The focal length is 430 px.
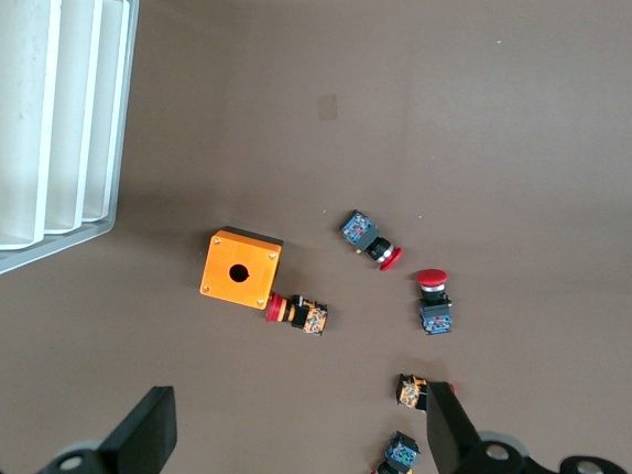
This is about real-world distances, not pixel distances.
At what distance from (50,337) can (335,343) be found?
379 mm

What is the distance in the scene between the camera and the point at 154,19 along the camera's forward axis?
1.611 ft

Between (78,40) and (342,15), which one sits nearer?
(78,40)

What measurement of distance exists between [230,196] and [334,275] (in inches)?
6.44

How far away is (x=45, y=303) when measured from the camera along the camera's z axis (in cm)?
56.6

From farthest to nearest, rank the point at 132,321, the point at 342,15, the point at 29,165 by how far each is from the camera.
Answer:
the point at 132,321 > the point at 342,15 > the point at 29,165

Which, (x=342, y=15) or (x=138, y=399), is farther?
(x=138, y=399)

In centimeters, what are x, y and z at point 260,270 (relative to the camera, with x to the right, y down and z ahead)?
(-6.3, 3.8, 48.8)

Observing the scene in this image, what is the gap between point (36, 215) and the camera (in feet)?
1.27

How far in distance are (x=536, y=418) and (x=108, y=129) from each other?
2.210 feet

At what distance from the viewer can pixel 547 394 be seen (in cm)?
58.4

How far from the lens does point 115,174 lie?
1.712 feet

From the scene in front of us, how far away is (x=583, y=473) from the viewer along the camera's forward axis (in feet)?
0.30

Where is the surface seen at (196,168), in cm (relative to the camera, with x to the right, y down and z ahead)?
(-14.6, -8.4, 52.6)

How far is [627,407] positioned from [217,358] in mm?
577

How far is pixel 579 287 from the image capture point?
0.55m

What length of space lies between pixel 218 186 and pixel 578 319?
19.87 inches

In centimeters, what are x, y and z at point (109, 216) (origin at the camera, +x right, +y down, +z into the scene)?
(-25.3, -2.5, 53.1)

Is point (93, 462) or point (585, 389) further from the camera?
point (585, 389)

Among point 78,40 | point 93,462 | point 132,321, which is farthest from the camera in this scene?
point 132,321

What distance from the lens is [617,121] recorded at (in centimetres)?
50.4

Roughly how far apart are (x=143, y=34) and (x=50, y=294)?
34.9 cm

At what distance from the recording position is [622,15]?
0.48m
